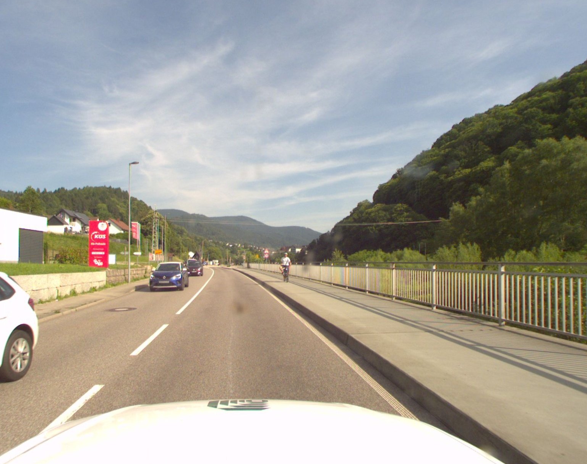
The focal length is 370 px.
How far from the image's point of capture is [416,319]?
8363mm

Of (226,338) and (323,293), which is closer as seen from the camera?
(226,338)

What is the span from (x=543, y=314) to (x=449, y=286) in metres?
2.68

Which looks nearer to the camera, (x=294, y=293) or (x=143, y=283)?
(x=294, y=293)

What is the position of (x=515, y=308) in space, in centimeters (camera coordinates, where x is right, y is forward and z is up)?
(473, 893, -168)

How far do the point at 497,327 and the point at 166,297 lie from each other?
39.3 feet

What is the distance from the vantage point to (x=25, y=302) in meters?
4.62

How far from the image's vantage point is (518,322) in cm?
716

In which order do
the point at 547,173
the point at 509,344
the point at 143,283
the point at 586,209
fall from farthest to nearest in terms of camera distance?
the point at 547,173 > the point at 586,209 > the point at 143,283 > the point at 509,344

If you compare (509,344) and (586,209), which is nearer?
(509,344)

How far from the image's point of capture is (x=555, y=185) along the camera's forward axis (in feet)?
267

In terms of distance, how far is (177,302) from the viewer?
13214 mm

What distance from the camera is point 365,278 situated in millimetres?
14883

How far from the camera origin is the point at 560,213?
80.0m

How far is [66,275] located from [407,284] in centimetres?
1318

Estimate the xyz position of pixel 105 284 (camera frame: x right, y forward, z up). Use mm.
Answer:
(-10638, 19314, -2864)

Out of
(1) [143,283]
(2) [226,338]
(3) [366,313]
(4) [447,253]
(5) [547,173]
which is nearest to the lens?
(2) [226,338]

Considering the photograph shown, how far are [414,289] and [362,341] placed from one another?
5.39 meters

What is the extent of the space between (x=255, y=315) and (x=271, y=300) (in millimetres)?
3998

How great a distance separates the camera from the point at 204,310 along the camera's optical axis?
11.1 metres

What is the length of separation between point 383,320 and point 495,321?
2.82 meters

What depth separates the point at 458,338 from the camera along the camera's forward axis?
640 cm

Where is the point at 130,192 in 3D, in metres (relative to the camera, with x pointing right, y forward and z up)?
(-11.24, 24.13, 2.71)
